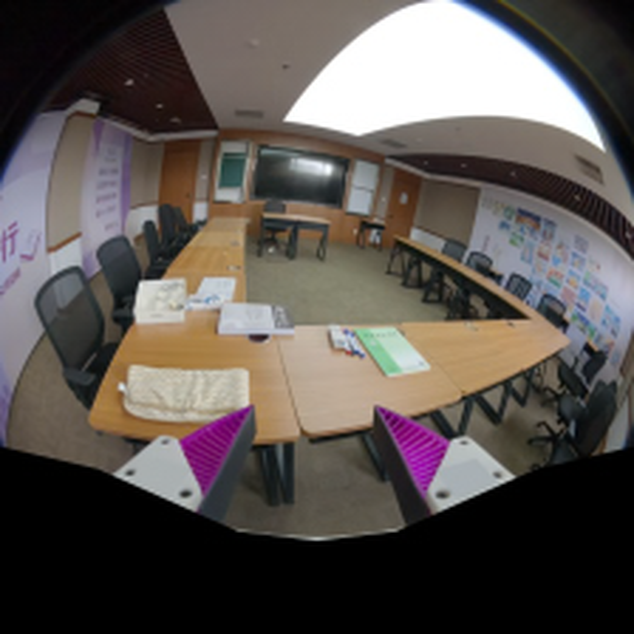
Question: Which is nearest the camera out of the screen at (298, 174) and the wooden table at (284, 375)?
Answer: wooden table

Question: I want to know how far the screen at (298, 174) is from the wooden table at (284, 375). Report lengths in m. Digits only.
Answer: 5.81

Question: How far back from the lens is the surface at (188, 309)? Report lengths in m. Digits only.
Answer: 0.93

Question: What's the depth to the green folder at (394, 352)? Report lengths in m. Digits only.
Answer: 0.90

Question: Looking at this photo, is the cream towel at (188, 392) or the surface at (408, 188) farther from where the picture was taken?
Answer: surface at (408, 188)

